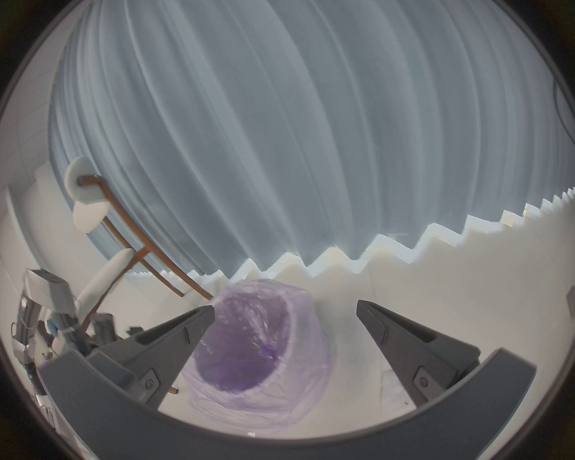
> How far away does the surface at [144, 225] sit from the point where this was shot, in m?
0.622 m
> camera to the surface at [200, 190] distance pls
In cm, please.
52.2 cm
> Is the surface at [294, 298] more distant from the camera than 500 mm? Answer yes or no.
no
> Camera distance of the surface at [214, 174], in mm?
433 mm
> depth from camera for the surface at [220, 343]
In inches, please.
10.4 in
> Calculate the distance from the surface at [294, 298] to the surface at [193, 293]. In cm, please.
77.0 cm
